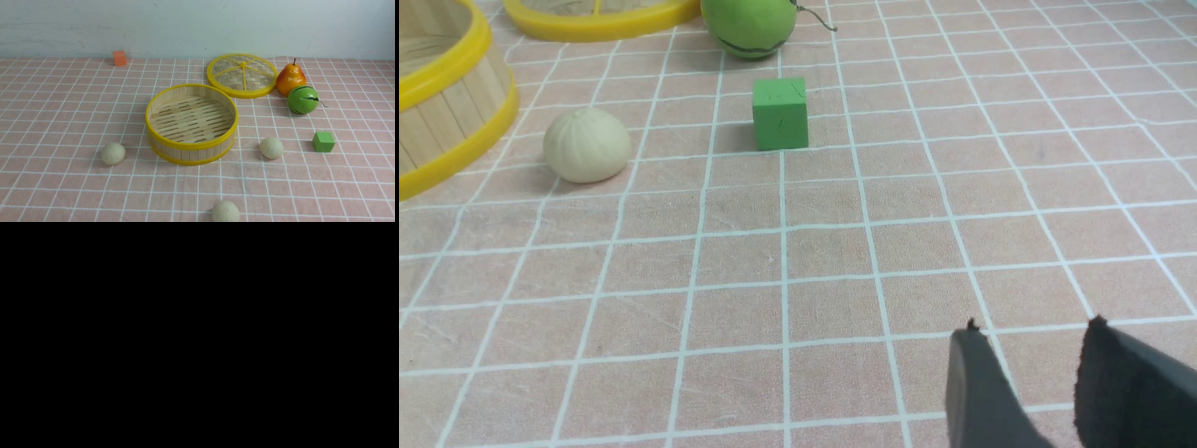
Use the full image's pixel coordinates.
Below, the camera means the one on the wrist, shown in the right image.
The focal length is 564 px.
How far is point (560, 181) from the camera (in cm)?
37.0
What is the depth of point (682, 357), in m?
0.266
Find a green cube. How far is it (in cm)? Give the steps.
Location: (779, 113)
Endpoints: (777, 78), (782, 148)
Size in the image = √((782 − 777)² + (148 − 78)²) = 70 px
Real size ≈ 4.7 cm
Depth = focal length × real size ÷ size in the image = 564 × 4.7 ÷ 70 = 37.9 cm
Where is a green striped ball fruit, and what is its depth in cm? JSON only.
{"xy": [749, 25], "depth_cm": 44.0}
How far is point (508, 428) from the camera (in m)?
0.244
